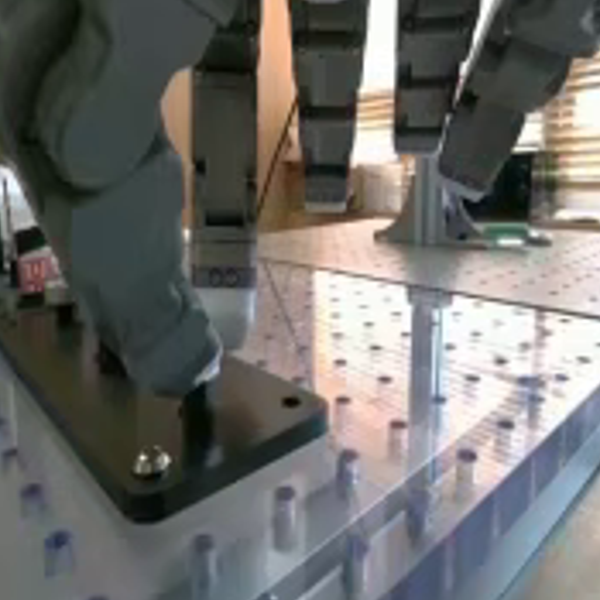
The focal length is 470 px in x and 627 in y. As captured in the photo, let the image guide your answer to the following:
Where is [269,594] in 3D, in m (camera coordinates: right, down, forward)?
(-0.006, 0.045, 0.093)

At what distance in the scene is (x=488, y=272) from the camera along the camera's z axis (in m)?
0.382

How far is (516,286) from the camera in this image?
0.331m

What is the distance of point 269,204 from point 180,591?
134.30 inches

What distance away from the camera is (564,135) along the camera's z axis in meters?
2.387

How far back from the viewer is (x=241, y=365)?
187 millimetres

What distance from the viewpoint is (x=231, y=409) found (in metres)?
0.152

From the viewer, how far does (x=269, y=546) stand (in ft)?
0.344

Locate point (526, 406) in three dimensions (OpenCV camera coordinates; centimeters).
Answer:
(7.9, 2.8, 16.3)

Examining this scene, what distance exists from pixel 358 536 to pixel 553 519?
9.1cm

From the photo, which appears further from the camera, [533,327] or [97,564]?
[533,327]

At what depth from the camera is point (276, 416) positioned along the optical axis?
14.6cm

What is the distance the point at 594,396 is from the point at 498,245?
34.6cm

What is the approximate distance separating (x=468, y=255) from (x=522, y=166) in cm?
213.6

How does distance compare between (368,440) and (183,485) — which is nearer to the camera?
(183,485)

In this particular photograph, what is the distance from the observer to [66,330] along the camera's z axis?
0.766ft

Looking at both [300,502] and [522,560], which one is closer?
[300,502]

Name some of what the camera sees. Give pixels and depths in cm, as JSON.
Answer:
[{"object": "smaller nut", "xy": [204, 402], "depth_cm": 14.9}]
